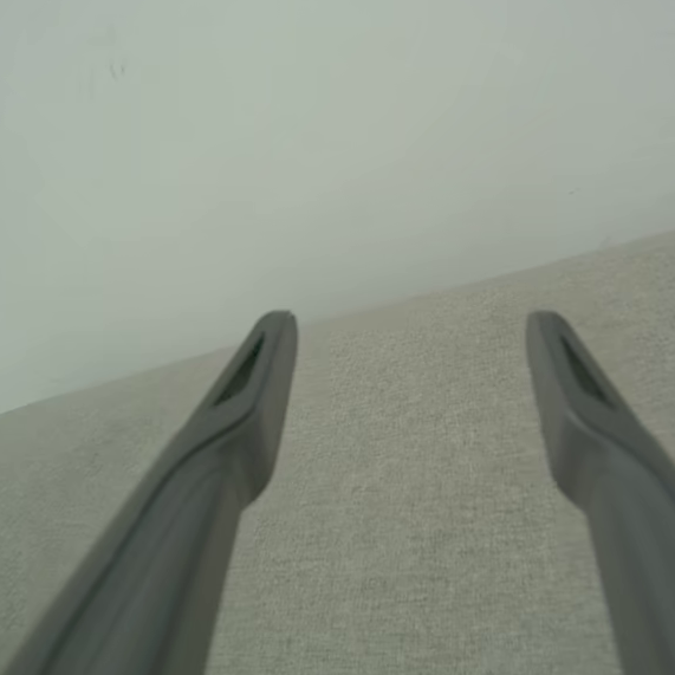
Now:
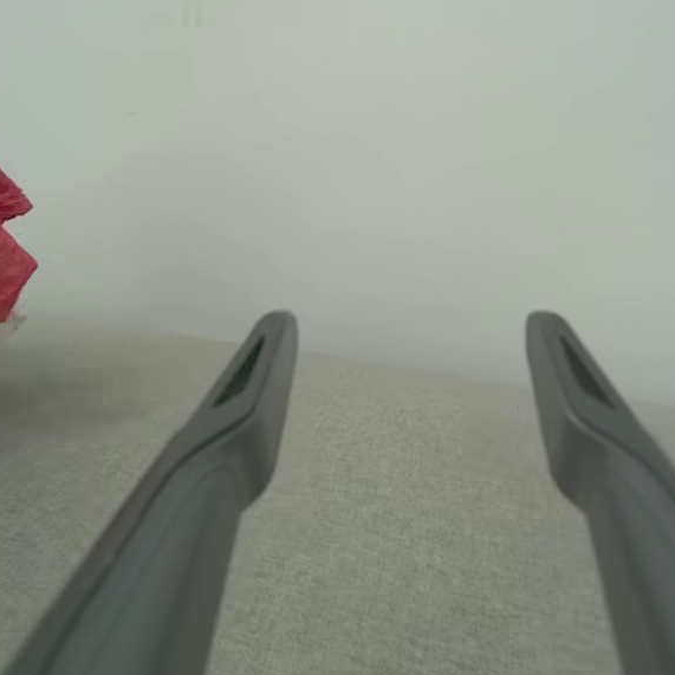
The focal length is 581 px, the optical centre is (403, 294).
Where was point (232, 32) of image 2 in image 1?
[152, 62]
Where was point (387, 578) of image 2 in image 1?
[430, 466]
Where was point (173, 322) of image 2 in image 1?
[220, 343]
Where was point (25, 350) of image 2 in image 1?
[92, 408]
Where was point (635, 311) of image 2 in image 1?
[624, 158]
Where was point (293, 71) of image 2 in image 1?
[218, 72]
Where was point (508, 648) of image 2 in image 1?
[550, 483]
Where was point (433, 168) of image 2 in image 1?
[378, 105]
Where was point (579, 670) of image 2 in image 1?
hidden
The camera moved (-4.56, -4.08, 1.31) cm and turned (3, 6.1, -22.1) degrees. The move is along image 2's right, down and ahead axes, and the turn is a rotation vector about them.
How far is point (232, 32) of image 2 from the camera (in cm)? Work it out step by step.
Same point in image 1: (152, 62)
Lens distortion: small
With the camera's turn undone = (152, 62) rotated by (-3, -6.1, 22.1) degrees = (188, -3)
Shift in x = 188 - 232 = -44 px
Pixels from centre = 188 - 403 = -215 px
Depth = (focal length · move right - pixels from centre · move ahead) / shift = (581 · (-4.56) - (-215) · 1.31) / (-44) = (-2649.36 - (-281.65)) / (-44) = -2367.71 / (-44) = 53.8 cm
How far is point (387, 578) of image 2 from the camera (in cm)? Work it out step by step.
Same point in image 1: (430, 466)
Lens distortion: small
With the camera's turn undone = (430, 466) rotated by (-3, -6.1, 22.1) degrees = (295, 486)
Shift in x = 295 - 387 = -92 px
Pixels from centre = 295 - 403 = -108 px
Depth = (focal length · move right - pixels from centre · move ahead) / shift = (581 · (-4.56) - (-108) · 1.31) / (-92) = (-2649.36 - (-141.48)) / (-92) = -2507.88 / (-92) = 27.3 cm
